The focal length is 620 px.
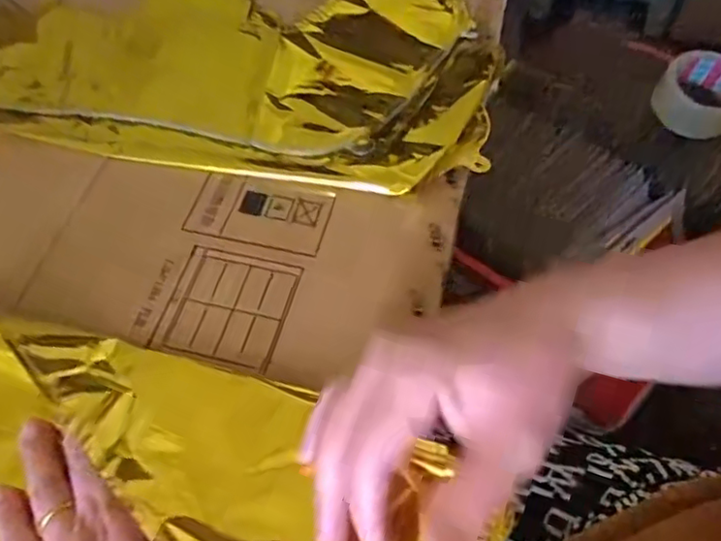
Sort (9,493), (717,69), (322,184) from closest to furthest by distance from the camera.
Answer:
(9,493) < (322,184) < (717,69)

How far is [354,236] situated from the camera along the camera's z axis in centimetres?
39.3

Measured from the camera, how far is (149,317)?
14.34 inches

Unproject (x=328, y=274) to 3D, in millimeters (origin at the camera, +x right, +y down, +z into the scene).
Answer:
(-20, 3, 377)

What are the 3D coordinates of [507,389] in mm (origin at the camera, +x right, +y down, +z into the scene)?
(54, 44, 226)

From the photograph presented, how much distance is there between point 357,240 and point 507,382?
7.19 inches

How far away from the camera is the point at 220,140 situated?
43.8 cm

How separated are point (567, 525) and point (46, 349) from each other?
0.377 meters

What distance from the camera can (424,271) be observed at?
376 millimetres

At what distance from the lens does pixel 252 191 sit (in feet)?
1.361

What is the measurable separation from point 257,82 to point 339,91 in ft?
0.227

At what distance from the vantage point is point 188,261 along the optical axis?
1.273 ft

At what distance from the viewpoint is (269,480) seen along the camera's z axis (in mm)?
286

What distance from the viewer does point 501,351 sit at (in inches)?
9.29

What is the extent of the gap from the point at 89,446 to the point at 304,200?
198 mm

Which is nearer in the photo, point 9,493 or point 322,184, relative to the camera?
point 9,493

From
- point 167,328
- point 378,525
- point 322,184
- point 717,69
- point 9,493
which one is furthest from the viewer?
point 717,69

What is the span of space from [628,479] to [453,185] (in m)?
0.264

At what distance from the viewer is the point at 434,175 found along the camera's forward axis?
0.411 meters

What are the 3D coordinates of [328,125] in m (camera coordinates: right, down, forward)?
(-0.023, -0.103, 0.442)

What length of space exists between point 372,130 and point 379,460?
0.269m

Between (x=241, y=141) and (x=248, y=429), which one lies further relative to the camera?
(x=241, y=141)
